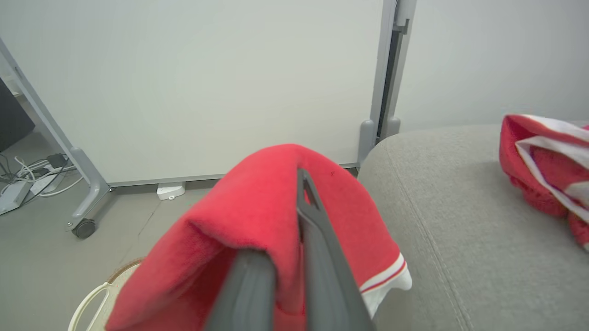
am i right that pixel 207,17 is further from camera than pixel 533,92 no
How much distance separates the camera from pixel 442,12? Pixel 442,12 sits about 19.9 inches away.
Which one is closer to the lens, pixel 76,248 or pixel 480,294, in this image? pixel 480,294
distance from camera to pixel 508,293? It's about 7.0 inches away.
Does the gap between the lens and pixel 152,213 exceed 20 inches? yes
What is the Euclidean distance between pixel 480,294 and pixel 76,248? roughly 39.0 inches
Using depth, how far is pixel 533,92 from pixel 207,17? Just about 35.9 inches.
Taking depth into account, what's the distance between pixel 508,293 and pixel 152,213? Around 35.6 inches.
